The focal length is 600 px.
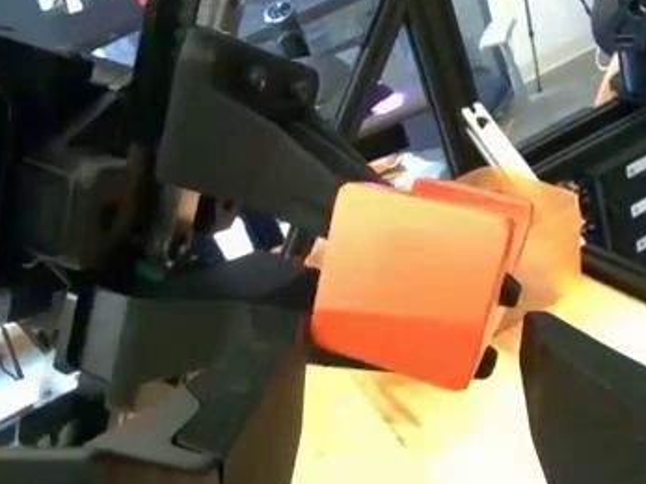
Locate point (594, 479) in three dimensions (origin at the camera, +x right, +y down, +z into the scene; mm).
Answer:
(35, 31, 77)

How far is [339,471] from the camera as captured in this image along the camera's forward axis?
36.7 centimetres

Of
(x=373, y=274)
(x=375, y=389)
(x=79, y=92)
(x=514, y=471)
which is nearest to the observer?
(x=373, y=274)

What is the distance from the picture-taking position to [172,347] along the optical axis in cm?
13.2

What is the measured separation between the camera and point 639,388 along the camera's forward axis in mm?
73

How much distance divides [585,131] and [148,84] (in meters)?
0.607

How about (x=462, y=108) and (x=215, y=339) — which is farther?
(x=462, y=108)

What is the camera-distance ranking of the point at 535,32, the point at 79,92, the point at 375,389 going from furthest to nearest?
the point at 535,32 > the point at 375,389 > the point at 79,92

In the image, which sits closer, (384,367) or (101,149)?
(384,367)

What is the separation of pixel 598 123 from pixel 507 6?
2.743 m

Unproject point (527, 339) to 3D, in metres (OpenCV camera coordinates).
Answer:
(0.034, 0.016, 0.098)

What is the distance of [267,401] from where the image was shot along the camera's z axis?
75mm

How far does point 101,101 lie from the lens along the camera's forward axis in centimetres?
13.5

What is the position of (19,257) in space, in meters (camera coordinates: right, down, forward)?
(-0.066, 0.003, 0.133)

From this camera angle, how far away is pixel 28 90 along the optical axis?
126 mm

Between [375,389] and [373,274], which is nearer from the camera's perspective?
[373,274]

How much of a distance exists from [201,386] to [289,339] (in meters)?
0.019

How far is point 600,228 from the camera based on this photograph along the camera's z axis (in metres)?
0.603

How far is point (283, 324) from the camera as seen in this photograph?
0.098 metres

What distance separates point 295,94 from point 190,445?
4.11 inches

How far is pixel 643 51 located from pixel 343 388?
455 millimetres

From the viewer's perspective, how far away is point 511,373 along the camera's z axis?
38.4cm

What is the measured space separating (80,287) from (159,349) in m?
0.023
